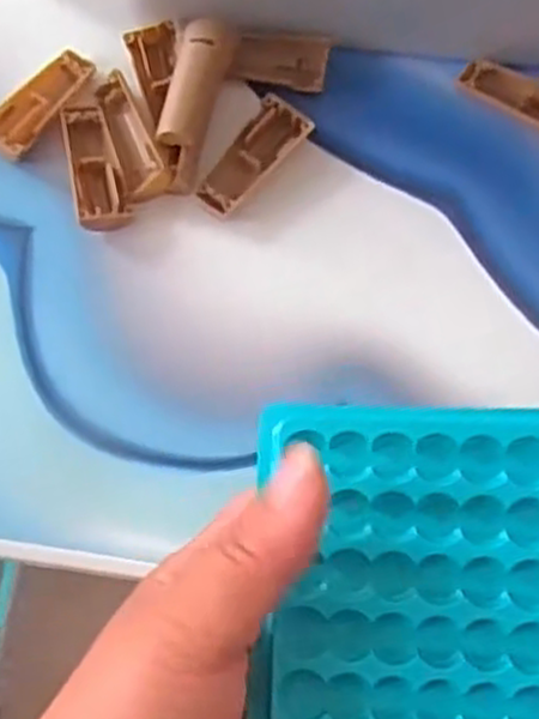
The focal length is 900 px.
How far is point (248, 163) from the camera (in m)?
0.330
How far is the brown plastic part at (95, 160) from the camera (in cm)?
33.6
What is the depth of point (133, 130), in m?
0.334
